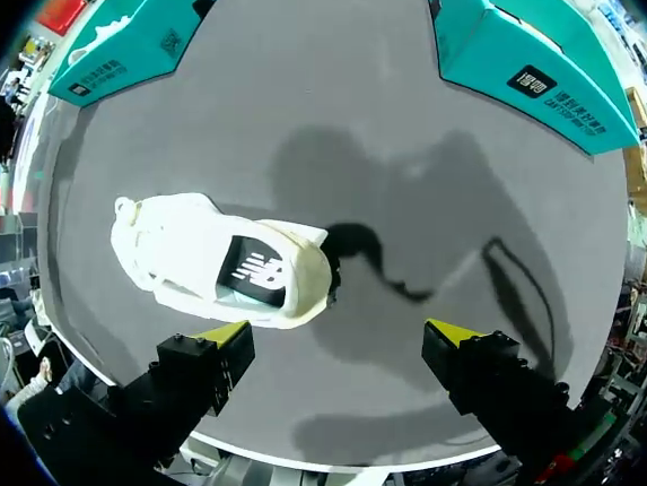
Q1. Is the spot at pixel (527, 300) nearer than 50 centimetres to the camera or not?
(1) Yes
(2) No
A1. (1)

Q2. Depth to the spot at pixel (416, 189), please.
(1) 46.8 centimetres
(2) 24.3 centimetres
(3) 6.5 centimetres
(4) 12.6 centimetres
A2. (2)

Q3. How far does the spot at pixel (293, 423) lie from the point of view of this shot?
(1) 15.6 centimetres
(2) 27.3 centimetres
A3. (2)

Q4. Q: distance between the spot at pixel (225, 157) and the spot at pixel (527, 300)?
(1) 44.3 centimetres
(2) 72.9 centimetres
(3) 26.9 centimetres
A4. (1)

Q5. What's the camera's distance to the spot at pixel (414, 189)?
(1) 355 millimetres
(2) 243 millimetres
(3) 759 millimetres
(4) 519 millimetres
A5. (2)

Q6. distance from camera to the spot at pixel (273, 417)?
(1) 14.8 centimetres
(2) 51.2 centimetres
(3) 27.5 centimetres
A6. (3)

